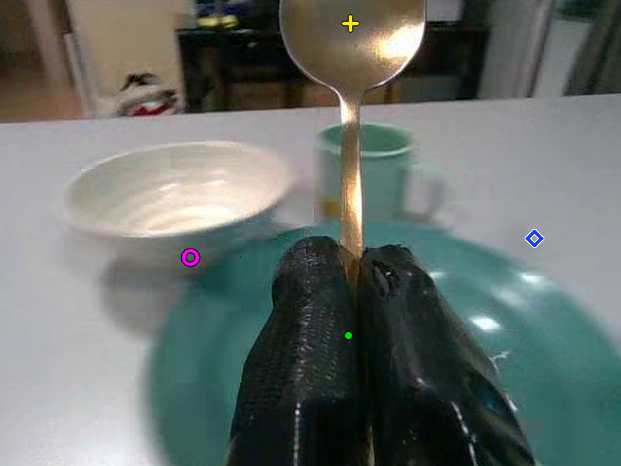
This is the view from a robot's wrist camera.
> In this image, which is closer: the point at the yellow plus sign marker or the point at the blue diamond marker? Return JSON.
{"answer": "point at the yellow plus sign marker"}
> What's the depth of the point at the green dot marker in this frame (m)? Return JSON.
{"answer_m": 0.066}
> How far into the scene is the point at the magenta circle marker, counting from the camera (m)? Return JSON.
{"answer_m": 0.268}
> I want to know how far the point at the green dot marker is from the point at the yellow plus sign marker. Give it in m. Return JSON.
{"answer_m": 0.092}
